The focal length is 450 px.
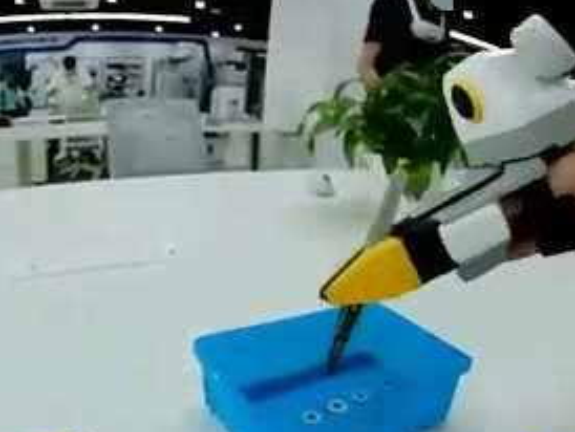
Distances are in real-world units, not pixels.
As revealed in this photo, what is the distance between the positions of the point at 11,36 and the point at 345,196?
16.543 feet

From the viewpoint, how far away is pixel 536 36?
196mm

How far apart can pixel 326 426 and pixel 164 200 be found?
73.5 centimetres

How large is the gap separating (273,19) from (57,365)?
362.4 cm

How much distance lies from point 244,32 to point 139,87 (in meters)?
1.370

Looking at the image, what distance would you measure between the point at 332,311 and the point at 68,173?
176.02 inches

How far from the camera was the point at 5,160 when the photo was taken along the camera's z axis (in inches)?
85.35

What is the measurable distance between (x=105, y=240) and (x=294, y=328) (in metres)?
0.418

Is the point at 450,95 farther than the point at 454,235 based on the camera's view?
Yes

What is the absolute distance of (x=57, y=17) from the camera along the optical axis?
14.367 feet

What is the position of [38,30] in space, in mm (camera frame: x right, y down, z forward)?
(-2987, -2232, 4368)

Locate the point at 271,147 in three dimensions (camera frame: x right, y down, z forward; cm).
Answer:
(-11.9, -51.3, 331.5)

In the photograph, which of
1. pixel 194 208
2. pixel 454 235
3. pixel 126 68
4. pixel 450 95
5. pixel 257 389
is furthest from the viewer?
pixel 126 68

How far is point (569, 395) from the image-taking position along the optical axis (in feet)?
1.023

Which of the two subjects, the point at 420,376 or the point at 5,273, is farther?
the point at 5,273

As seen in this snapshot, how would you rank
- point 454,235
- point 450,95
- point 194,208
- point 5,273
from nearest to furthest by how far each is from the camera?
point 454,235 < point 450,95 < point 5,273 < point 194,208

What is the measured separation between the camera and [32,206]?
802 millimetres

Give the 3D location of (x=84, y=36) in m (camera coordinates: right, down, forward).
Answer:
(-2.353, -2.081, 4.453)

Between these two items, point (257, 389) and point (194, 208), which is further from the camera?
point (194, 208)

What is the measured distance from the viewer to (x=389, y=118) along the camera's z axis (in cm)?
73.1

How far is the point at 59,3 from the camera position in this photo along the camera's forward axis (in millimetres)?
4264

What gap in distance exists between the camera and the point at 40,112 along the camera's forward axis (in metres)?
4.439

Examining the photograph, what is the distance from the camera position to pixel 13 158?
2194 mm
